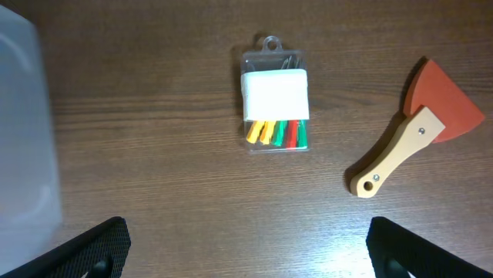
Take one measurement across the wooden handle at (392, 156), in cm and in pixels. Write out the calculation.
True size ≈ 12.9 cm
Endpoints: (355, 194), (434, 115)
Size in the image = √((434 - 355)² + (194 - 115)²) = 112 px
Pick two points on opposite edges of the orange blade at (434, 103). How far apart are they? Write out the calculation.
True size ≈ 8.5 cm
Endpoints: (413, 80), (462, 133)
Size in the image = √((462 - 413)² + (133 - 80)²) = 72 px
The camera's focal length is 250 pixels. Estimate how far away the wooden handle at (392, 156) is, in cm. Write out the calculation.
Distance = focal length × true size / size in the image = 250 × 12.9 / 112 = 28.8 cm
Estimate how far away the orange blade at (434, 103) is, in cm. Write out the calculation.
Distance = focal length × true size / size in the image = 250 × 8.5 / 72 = 29.5 cm
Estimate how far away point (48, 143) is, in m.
0.28
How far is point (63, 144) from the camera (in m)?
0.28
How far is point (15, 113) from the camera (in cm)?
27.9
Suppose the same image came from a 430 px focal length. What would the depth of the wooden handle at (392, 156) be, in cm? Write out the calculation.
Distance = focal length × true size / size in the image = 430 × 12.9 / 112 = 49.5 cm
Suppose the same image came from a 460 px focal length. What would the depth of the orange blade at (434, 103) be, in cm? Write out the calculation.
Distance = focal length × true size / size in the image = 460 × 8.5 / 72 = 54.3 cm
